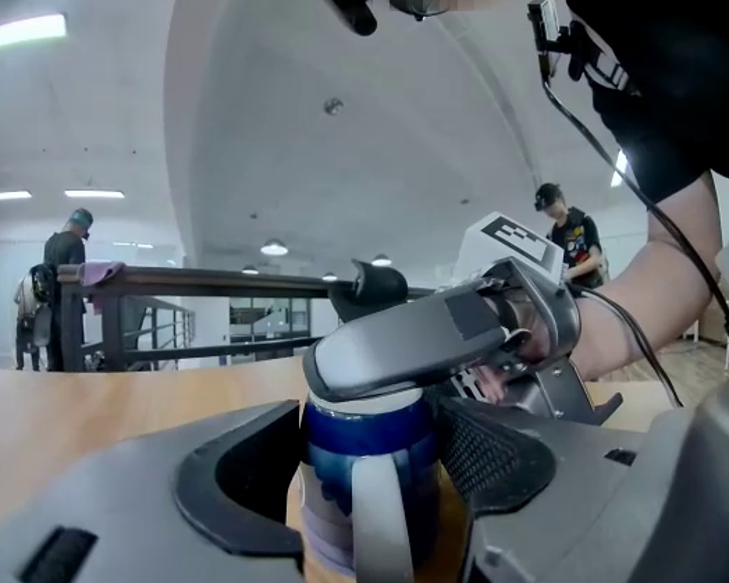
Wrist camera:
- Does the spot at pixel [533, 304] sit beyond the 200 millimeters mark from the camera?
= nope
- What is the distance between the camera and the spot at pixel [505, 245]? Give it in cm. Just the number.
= 11.9
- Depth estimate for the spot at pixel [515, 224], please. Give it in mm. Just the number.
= 146
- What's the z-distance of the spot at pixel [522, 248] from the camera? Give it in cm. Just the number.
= 11.9
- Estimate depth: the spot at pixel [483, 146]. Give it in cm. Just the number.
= 274.2
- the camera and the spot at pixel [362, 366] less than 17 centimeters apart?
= yep
